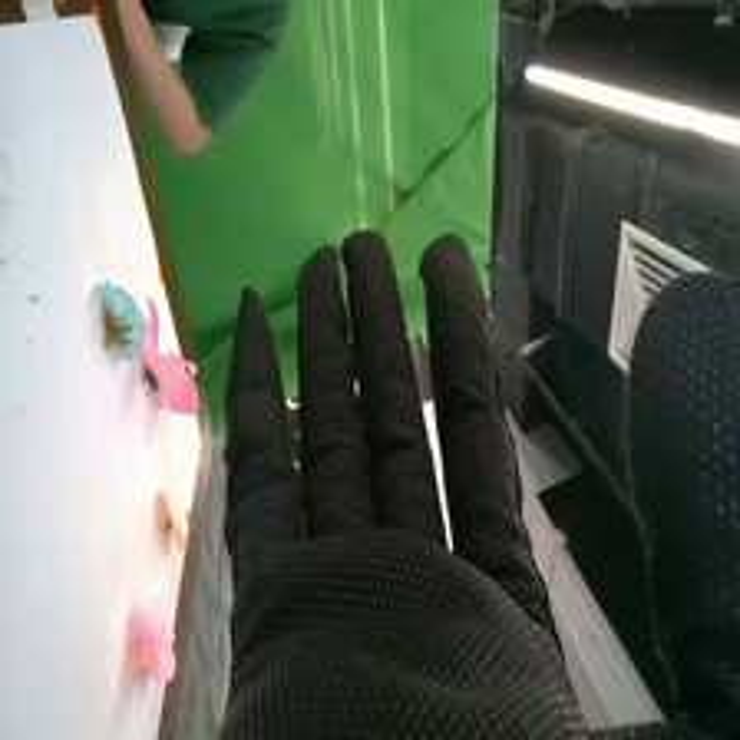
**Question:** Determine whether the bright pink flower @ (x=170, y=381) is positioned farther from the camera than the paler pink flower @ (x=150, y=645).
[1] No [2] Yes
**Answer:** 2

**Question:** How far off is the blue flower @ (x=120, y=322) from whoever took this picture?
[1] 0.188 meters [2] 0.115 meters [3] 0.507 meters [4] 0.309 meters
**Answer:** 4

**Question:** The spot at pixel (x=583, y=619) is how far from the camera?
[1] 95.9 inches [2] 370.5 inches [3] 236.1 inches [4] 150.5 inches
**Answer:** 1

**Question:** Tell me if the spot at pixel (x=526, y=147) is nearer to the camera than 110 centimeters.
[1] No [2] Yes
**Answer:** 1

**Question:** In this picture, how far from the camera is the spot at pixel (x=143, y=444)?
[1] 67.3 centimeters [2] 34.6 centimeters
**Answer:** 2

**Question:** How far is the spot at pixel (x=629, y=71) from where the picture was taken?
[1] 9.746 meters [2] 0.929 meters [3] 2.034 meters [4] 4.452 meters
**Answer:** 3

